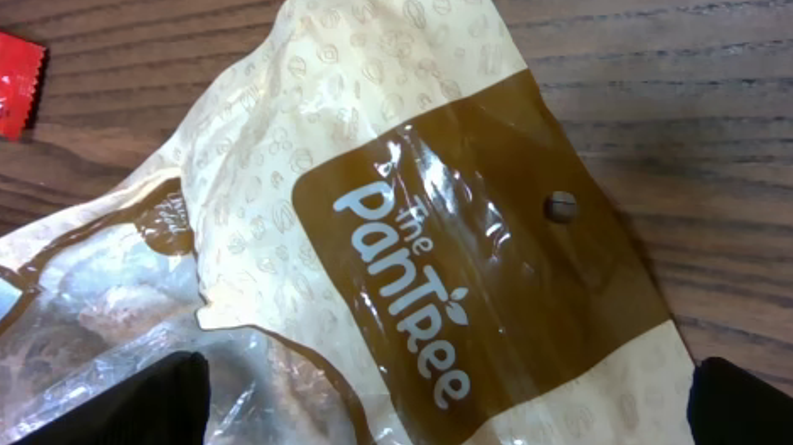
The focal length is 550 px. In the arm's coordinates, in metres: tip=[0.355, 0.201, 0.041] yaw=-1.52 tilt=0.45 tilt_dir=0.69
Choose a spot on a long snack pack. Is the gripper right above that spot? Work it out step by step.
Long snack pack: at (433, 318)
Where the gripper would land: (488, 329)
Offset right in the picture ≈ -0.013 m
Offset up in the picture ≈ 0.002 m
Picture right, in the arm's axes = (cos(yaw), sin(yaw)) = (cos(-1.52), sin(-1.52)) = (0.051, -0.999)
Picture up, in the arm's axes = (-sin(yaw), cos(yaw)) = (0.999, 0.051)
Move = offset right × picture right + offset up × picture up = -0.013 × (0.051, -0.999) + 0.002 × (0.999, 0.051) = (0.001, 0.013) m
New position = tip + move = (0.355, 0.201) + (0.001, 0.013) = (0.356, 0.214) m
Length of the move = √(0.001² + 0.013²) = 0.013 m
Lined up (within 0.02 m)? 0.013 < 0.02, so yes
